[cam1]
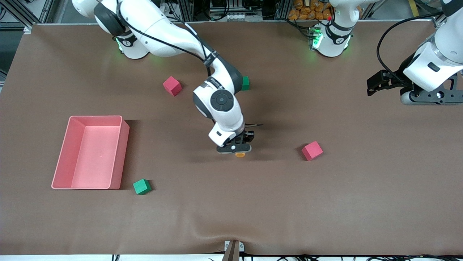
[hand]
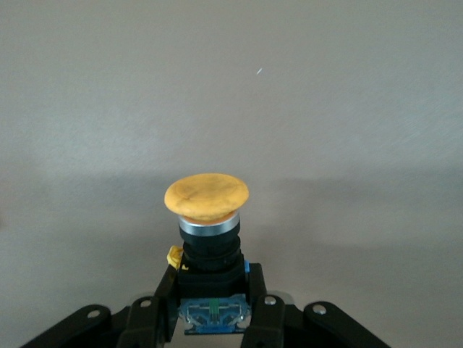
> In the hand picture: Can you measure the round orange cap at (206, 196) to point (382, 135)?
The real-world distance between the round orange cap at (206, 196) and point (382, 135) is approximately 16.2 cm.
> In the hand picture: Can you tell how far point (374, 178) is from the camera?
The z-distance from the camera to point (374, 178) is 21.8 cm.
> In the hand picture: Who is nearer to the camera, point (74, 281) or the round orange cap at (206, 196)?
Depth-wise, of point (74, 281) and the round orange cap at (206, 196), the nearer is the round orange cap at (206, 196).
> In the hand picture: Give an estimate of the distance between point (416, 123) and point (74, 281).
The distance from point (416, 123) to point (74, 281) is 32.4 cm.
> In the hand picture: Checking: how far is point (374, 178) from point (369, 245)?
Point (374, 178) and point (369, 245) are 5.3 cm apart.
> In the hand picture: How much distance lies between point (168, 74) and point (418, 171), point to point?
The direct distance between point (168, 74) and point (418, 171) works out to 21.3 cm.
